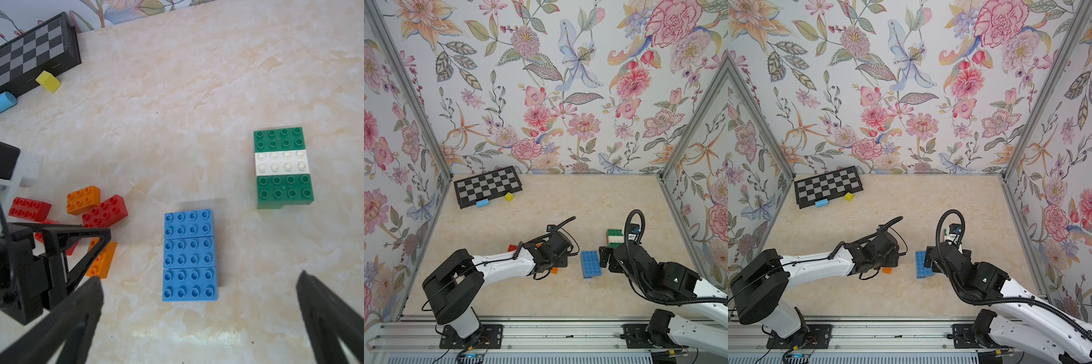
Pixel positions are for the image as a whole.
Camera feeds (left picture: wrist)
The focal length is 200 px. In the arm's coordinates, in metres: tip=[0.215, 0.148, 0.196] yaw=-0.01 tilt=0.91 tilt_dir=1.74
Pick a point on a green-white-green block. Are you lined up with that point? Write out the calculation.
Green-white-green block: pixel (283, 167)
Spot straight below the gripper: (236, 282)
Offset right in the image ≈ 0.072 m
Offset up in the image ≈ 0.128 m
Image right, in the arm's axes = (cos(yaw), sin(yaw)) = (cos(-0.01), sin(-0.01)) = (1.000, -0.010)
Image up, in the arm's axes = (-sin(yaw), cos(yaw)) = (0.010, 1.000)
Move = offset right × image right + offset up × image up = 0.072 × (1.000, -0.010) + 0.128 × (0.010, 1.000) = (0.073, 0.127) m
Target = tip + move = (0.215, 0.148) + (0.073, 0.127) = (0.288, 0.275) m
Length of the move = √(0.073² + 0.127²) = 0.146 m
Lined up (within 0.02 m)? 0.146 ≥ 0.02, so no
